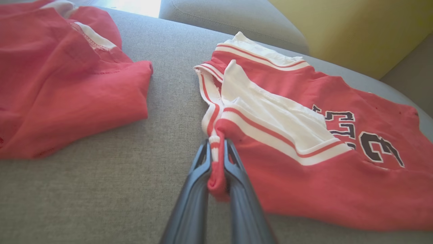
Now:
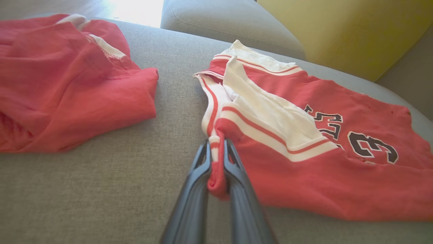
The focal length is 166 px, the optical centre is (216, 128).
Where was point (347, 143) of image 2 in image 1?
[359, 145]
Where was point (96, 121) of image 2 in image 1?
[77, 123]
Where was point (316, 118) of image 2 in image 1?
[326, 117]
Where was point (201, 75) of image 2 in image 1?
[201, 69]
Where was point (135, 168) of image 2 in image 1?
[123, 176]
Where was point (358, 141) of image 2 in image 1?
[370, 142]
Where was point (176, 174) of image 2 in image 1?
[170, 183]
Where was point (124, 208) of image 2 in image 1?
[109, 224]
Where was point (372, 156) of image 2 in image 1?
[381, 160]
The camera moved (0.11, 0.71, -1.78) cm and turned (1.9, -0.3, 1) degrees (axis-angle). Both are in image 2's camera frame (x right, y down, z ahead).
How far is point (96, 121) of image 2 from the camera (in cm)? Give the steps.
In image 1: (77, 123)
Lens distortion: too large to triangulate
Depth: about 12.3 cm
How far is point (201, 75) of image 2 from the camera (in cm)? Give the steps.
In image 1: (201, 69)
Lens distortion: small
With the camera's turn undone = (201, 69) rotated by (-1.9, 0.3, -1) degrees = (201, 75)
Parallax in x = 201 - 201 = 0 px, too small to triangulate
Depth: about 20.7 cm
